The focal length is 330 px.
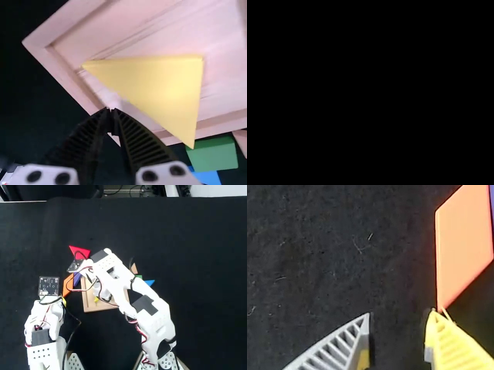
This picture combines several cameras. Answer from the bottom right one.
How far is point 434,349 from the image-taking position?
0.370 ft

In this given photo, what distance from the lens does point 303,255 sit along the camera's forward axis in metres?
0.167

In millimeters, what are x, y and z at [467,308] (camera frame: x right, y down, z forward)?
(43, 14, 143)

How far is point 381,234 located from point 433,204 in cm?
3.0

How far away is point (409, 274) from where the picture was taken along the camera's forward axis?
0.502 feet

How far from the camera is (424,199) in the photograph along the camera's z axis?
16.1 centimetres

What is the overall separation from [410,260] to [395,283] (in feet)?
0.044

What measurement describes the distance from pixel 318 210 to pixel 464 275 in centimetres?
8.2

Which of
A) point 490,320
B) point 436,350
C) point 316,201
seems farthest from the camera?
point 316,201

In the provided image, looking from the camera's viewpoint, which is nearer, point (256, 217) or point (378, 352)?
point (378, 352)

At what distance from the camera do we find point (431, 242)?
15.5cm

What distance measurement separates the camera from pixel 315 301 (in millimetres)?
159

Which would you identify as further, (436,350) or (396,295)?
(396,295)

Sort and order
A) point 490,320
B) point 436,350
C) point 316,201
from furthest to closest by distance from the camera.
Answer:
point 316,201
point 490,320
point 436,350

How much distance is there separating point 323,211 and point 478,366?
0.111 meters

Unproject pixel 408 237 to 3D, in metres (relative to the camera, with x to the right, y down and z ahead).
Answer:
(0.018, -0.020, 0.158)

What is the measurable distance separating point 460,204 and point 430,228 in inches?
0.72

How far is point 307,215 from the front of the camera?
0.567 ft

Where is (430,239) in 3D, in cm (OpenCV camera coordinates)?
(2.9, -1.8, 15.5)

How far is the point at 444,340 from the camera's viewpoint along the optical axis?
0.376 ft

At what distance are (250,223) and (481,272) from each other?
0.120 meters

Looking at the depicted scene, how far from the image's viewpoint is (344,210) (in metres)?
0.169
